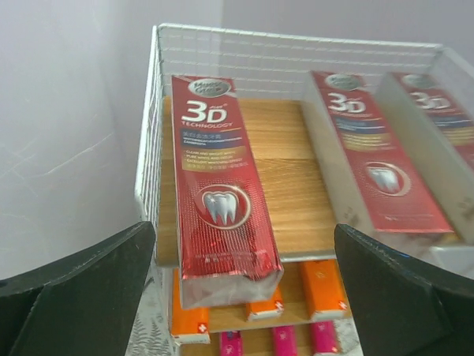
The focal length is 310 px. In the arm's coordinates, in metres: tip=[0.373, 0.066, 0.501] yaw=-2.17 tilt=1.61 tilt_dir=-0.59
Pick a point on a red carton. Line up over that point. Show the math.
Red carton: pixel (229, 256)
Going straight down, the gripper lands at: (237, 253)
Gap right in the image ≈ -0.004 m
Gap up in the image ≈ -0.001 m
Image right, in the arm's axes = (cos(yaw), sin(yaw)) = (cos(-2.17), sin(-2.17)) = (-0.564, -0.826)
Image up, in the arm's axes = (-sin(yaw), cos(yaw)) = (0.826, -0.564)
Move = gap right × image right + gap up × image up = -0.004 × (-0.564, -0.826) + (-0.001) × (0.826, -0.564) = (0.001, 0.004) m
Target = tip + move = (0.373, 0.066) + (0.001, 0.004) = (0.374, 0.070) m
Distance to move = √(0.001² + 0.004²) = 0.004 m
Lined up before the move (within 0.02 m)? 0.004 < 0.02, so yes
